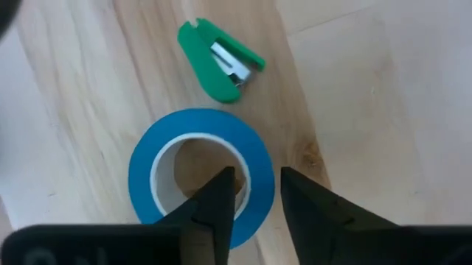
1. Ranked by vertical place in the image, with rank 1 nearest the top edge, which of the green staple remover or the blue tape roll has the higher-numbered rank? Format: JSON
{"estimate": "the blue tape roll"}
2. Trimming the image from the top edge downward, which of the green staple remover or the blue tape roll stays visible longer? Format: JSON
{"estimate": "the blue tape roll"}
